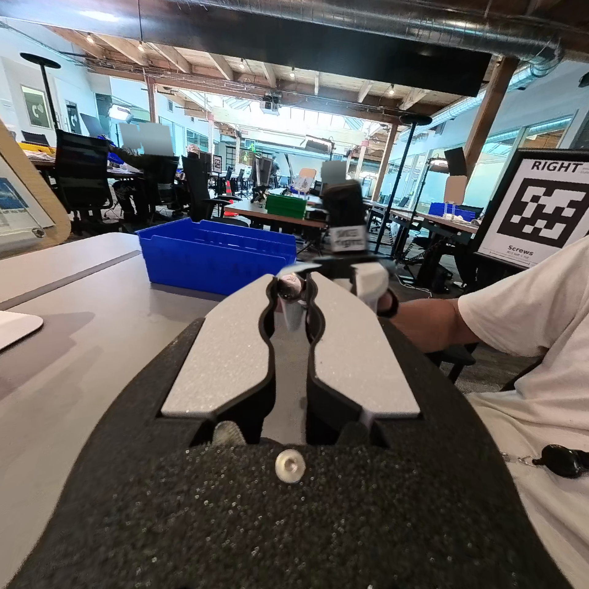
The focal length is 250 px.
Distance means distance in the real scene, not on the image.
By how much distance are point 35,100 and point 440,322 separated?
7977 millimetres

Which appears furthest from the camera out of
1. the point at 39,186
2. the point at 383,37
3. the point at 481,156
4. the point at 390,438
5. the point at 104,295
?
the point at 481,156

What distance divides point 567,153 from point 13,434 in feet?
3.562

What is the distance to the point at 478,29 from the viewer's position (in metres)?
2.675

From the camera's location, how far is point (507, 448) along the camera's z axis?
32.4 centimetres

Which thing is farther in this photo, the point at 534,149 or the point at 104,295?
the point at 534,149

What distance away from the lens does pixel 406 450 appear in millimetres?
55

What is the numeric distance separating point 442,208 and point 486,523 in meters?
3.130

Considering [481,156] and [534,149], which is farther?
[481,156]

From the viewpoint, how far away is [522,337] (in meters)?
0.378

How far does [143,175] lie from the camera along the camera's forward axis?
3.208 meters

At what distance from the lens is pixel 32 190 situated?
1.028 ft

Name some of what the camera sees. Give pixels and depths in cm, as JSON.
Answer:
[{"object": "counter", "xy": [95, 334], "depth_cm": 33.8}]

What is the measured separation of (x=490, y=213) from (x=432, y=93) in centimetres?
586.1

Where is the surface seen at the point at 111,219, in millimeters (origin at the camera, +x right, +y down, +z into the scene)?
(-2677, -1093, 3615)

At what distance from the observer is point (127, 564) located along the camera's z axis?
38 mm

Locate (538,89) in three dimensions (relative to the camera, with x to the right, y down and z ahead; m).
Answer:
(3.617, -3.039, 3.667)

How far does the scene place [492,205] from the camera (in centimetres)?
73.8
